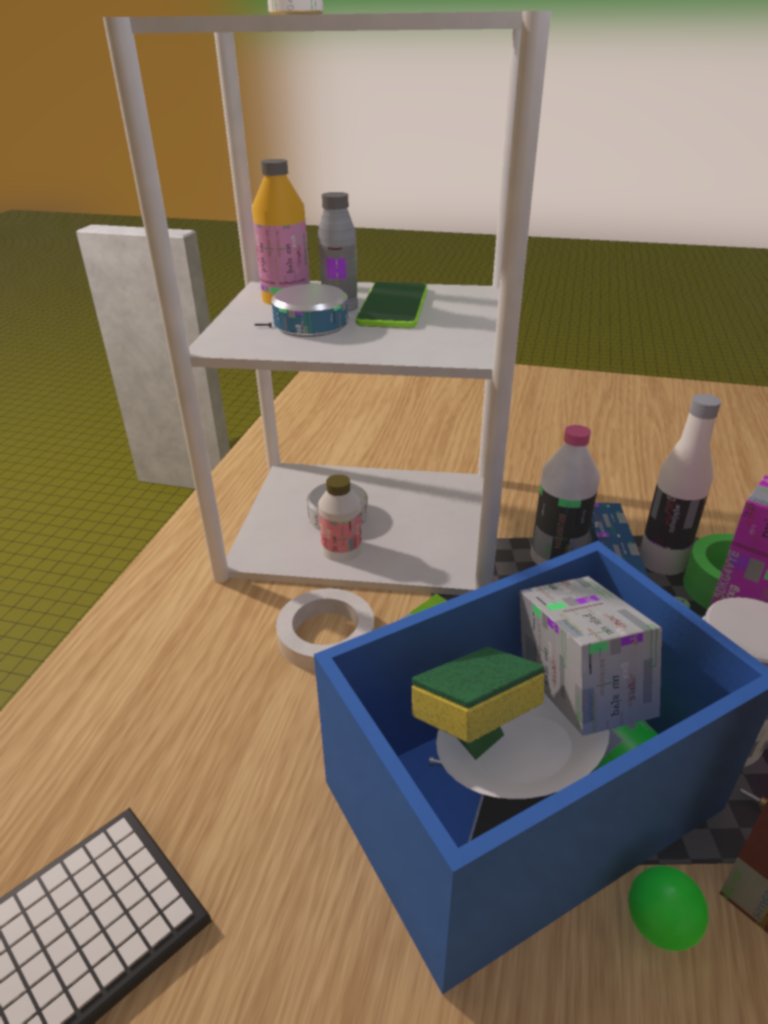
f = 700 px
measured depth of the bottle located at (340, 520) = 34.1 inches
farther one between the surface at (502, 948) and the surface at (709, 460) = the surface at (709, 460)
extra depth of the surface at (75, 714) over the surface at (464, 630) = 4.0 inches
